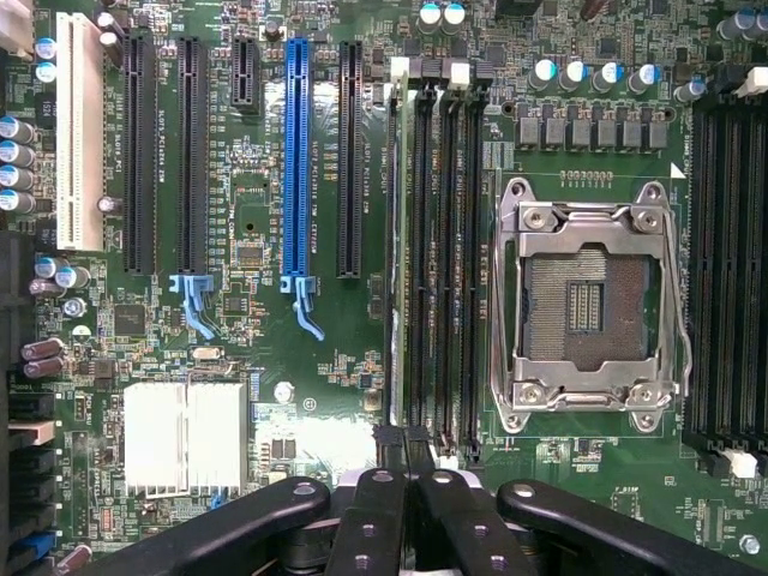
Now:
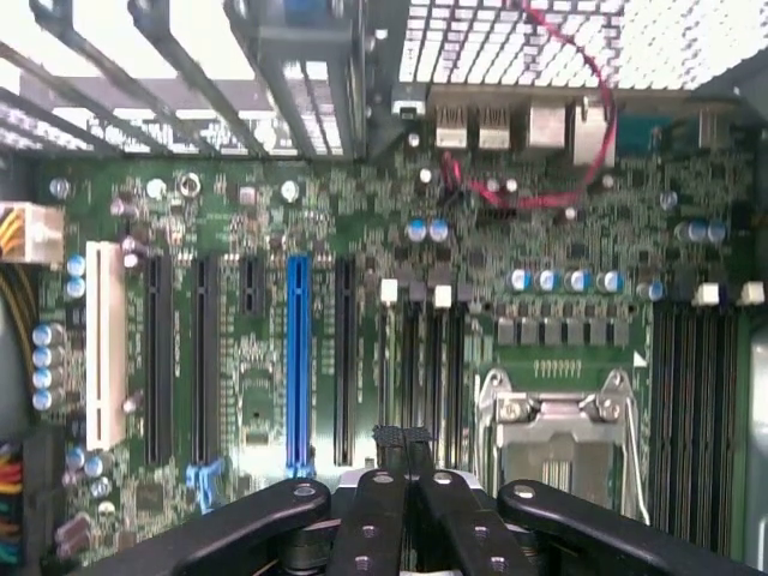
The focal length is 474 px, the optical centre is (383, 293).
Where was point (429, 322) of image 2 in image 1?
[443, 119]
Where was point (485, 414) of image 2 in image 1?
[506, 227]
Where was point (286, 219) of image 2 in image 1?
[284, 5]
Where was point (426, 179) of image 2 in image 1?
out of view
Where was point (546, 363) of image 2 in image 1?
[574, 172]
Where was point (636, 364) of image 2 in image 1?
[674, 176]
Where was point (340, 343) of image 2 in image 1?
[344, 144]
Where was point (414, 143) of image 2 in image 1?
out of view
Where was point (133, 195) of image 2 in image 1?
out of view
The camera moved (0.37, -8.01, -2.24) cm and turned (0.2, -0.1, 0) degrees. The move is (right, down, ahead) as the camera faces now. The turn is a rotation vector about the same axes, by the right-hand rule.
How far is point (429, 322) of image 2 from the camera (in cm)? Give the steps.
In image 1: (443, 119)
Lens distortion: small
With the camera's turn undone = (443, 119) rotated by (-0.2, 0.1, 0) degrees = (444, 121)
Parallax in y = 121 - 322 = -201 px
Pixels from centre = 121 - 293 = -172 px
Depth = (focal length * move down - pixels from centre * move ahead) / parallax = (474 * (-8.01) - (-172) * (-2.24)) / (-201) = (-3796.74 - 385.28) / (-201) = -4182.02 / (-201) = 20.8 cm
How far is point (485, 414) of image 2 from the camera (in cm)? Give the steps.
In image 1: (506, 227)
Lens distortion: small
With the camera's turn undone = (506, 227) rotated by (-0.2, 0.1, 0) degrees = (507, 229)
Parallax in y = 229 - 414 = -185 px
Pixels from centre = 229 - 293 = -64 px
Depth = (focal length * move down - pixels from centre * move ahead) / parallax = (474 * (-8.01) - (-64) * (-2.24)) / (-185) = (-3796.74 - 143.36) / (-185) = -3940.1 / (-185) = 21.3 cm
